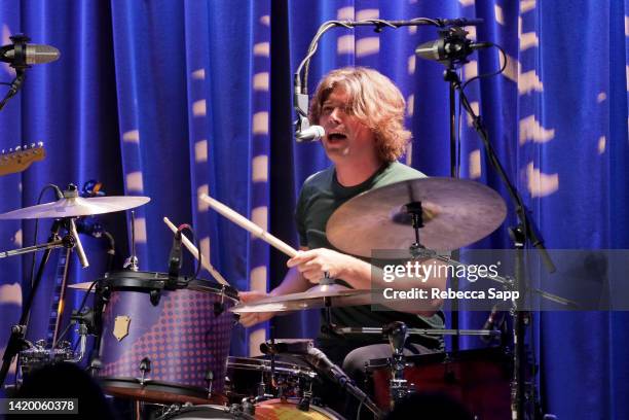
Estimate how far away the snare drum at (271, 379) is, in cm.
530.9
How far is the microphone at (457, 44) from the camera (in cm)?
540.6
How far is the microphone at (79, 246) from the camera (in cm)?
666.0
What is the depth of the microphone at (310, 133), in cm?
497.3
